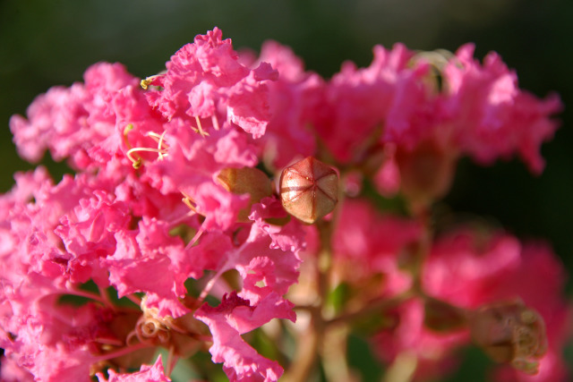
the brown seed capsule located at (510, 334) real width	0.8 centimeters.
the brown seed capsule located at (510, 334) → the round seed pod located at (309, 190) length	3.6 centimeters.
the round seed pod z distance from camera	10.5 centimeters.
